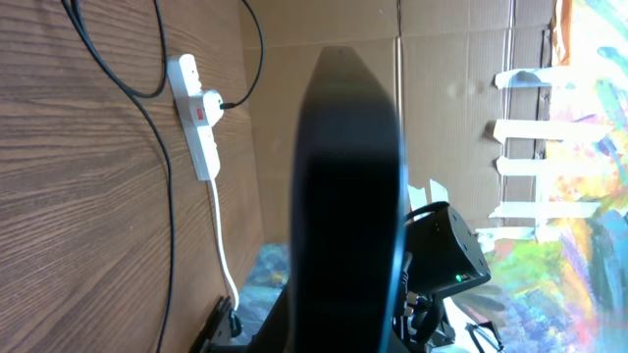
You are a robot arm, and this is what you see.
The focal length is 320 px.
Q: Give me the difference in range between the socket located at x=196, y=117 and the phone located at x=349, y=186, the first being farther.
A: 43.6 cm
Q: Camera distance of the cardboard wall located at x=324, y=24?
A: 89.2 cm
Q: Tell me the distance from the viewpoint to the spot at pixel x=25, y=274.
A: 23.7 cm
